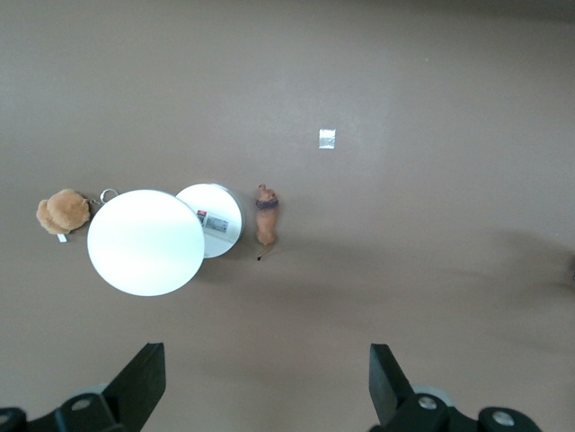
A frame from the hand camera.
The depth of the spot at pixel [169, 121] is 55 centimeters.
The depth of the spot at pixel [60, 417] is 10 centimeters.
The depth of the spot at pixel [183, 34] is 53 centimeters.
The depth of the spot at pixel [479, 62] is 53 centimeters.
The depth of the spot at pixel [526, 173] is 56 centimeters.
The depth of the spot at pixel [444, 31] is 53 centimeters.
